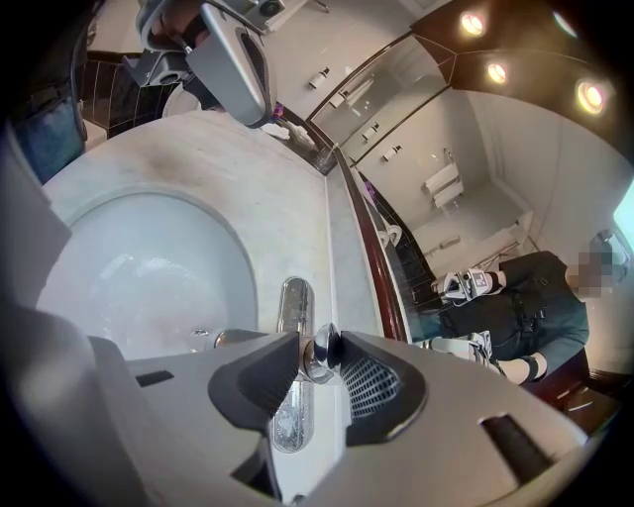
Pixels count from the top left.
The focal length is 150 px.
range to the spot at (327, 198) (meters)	0.574
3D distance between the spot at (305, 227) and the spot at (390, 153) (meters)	1.183
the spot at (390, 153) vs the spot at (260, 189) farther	spot at (390, 153)
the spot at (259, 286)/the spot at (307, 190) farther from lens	spot at (307, 190)
